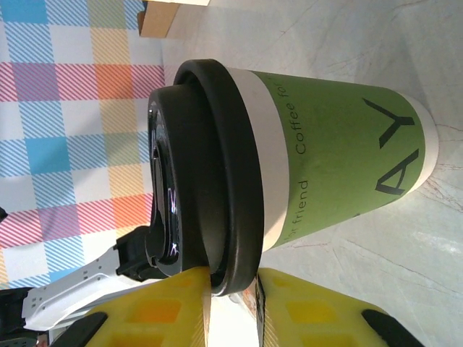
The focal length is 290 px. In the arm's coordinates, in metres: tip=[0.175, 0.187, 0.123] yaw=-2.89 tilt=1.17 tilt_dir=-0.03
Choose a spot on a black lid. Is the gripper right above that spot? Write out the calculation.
Black lid: pixel (207, 215)
Going straight down, the gripper lands at: (232, 281)
Gap right in the picture ~ 0.000 m
Gap up in the picture ~ 0.024 m
Picture right, in the arm's axes = (cos(yaw), sin(yaw)) = (cos(-2.89), sin(-2.89)) = (-0.969, -0.249)
Picture up, in the arm's axes = (-sin(yaw), cos(yaw)) = (0.249, -0.969)
Move = gap right * picture right + gap up * picture up = 0.000 * (-0.969, -0.249) + 0.024 * (0.249, -0.969) = (0.006, -0.023) m
Target = tip + move = (0.175, 0.187) + (0.006, -0.023) = (0.181, 0.164) m
Length of the move = sqrt(0.006**2 + (-0.023)**2) = 0.024 m
Lined up (within 0.02 m)? 0.024 >= 0.02, so no
